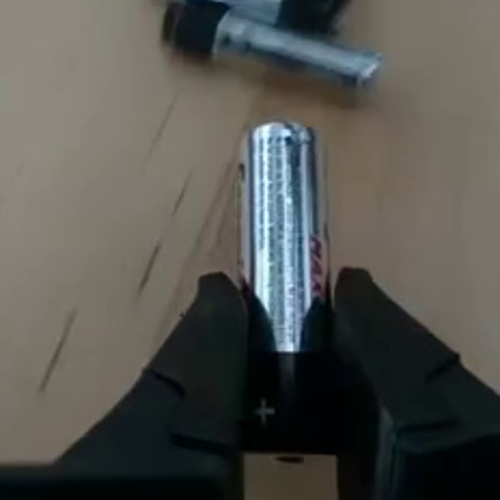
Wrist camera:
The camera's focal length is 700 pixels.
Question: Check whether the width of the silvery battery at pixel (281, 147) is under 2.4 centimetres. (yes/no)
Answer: Yes.

